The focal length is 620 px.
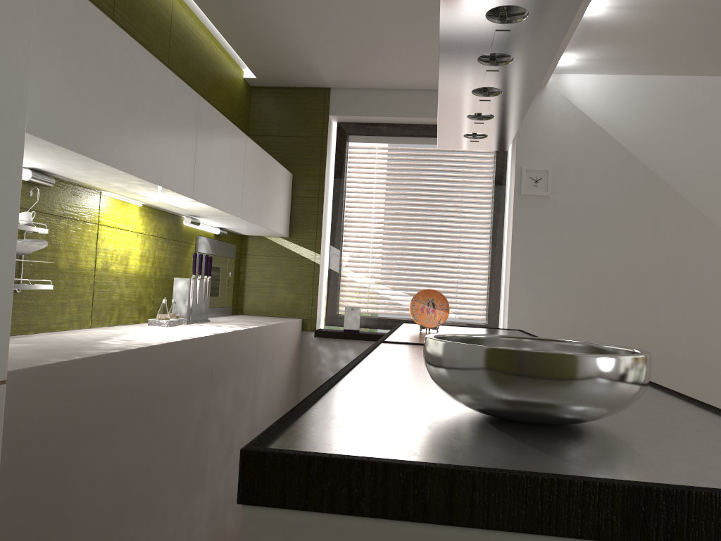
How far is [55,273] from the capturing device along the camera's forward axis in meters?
2.22

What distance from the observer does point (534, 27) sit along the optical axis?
1.58m

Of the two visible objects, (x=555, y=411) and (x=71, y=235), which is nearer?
(x=555, y=411)

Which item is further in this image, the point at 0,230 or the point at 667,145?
the point at 667,145

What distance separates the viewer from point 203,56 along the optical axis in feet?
11.3

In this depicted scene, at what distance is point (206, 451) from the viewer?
8.24 feet

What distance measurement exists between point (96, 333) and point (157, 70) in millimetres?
967

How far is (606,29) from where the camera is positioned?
10.8 feet

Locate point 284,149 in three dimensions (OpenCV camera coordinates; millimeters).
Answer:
(-520, -830, 4292)

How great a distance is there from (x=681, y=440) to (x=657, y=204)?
347 centimetres

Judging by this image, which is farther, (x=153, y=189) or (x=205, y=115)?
(x=205, y=115)

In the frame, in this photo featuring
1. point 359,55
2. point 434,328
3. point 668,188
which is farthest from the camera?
point 668,188

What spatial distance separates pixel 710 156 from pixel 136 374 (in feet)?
11.8

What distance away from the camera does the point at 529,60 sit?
180cm

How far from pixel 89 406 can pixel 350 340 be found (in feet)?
8.69

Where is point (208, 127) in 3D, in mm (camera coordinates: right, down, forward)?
(-656, -616, 2685)

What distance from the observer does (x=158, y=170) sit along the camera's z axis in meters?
2.24

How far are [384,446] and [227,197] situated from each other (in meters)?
2.47

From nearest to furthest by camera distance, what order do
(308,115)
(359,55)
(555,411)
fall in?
(555,411) < (359,55) < (308,115)

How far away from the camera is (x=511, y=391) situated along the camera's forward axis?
0.76m

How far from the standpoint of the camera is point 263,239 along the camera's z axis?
169 inches

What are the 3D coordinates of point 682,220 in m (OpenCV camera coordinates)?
(1.99, -0.31, 3.86)

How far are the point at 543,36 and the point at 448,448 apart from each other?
1.30 m
